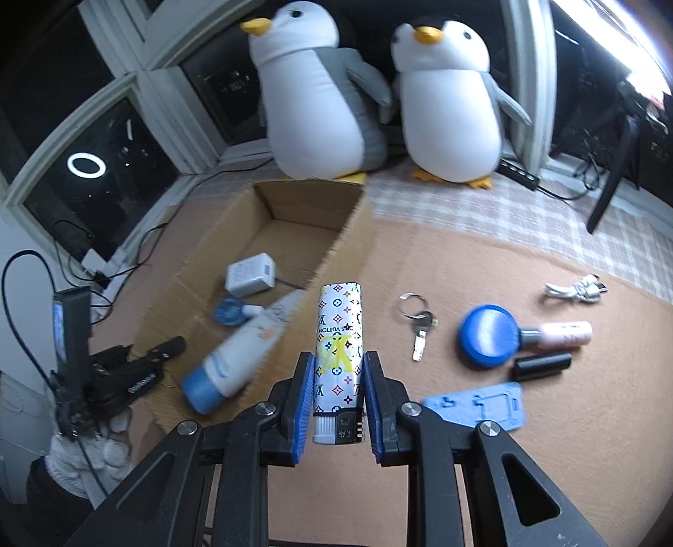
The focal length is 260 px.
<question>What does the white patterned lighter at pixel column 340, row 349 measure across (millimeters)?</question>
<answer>21 mm</answer>
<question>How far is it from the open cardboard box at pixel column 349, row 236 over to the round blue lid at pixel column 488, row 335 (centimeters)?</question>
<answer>About 13.3 cm.</answer>
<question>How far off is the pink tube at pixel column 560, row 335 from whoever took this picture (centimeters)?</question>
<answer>It's roughly 14.4 cm from the lens.</answer>
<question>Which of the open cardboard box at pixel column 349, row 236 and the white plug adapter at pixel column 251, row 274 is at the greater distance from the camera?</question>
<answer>the white plug adapter</answer>
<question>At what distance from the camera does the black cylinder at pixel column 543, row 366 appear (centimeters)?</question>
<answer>The black cylinder at pixel column 543, row 366 sits about 14.3 cm away.</answer>
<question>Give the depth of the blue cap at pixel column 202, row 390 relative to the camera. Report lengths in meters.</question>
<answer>Its depth is about 0.184 m.</answer>
